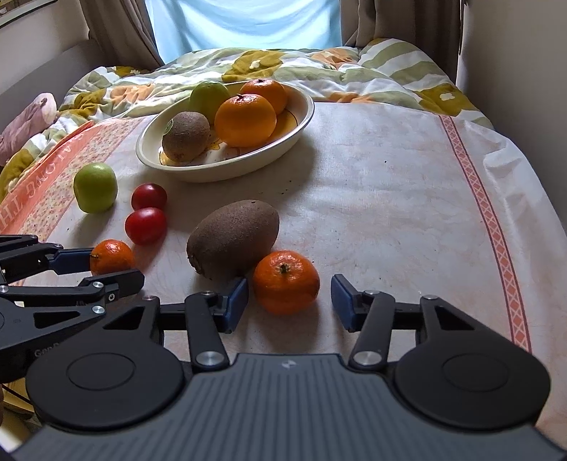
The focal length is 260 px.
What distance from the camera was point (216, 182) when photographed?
245mm

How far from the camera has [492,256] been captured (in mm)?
162

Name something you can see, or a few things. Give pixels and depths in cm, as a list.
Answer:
- loose kiwi (233, 238): 15.9 cm

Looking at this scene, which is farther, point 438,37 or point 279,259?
point 438,37

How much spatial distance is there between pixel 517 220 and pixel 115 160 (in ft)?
1.53

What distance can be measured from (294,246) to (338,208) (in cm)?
4.9

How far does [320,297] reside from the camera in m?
0.17

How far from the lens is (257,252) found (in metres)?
0.16

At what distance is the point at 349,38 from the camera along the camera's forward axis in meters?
1.04

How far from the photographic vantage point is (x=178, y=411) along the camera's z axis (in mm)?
40

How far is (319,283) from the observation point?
0.493ft

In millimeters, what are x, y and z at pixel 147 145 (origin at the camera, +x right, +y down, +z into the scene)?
(-155, -94, 265)

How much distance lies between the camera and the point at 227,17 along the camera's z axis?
1.16 metres

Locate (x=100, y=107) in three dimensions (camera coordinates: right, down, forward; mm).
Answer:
(-811, -529, 886)

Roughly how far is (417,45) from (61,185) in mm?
1441

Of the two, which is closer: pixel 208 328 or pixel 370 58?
pixel 208 328

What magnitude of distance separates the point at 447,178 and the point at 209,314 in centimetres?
23.9

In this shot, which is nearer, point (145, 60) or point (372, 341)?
point (372, 341)
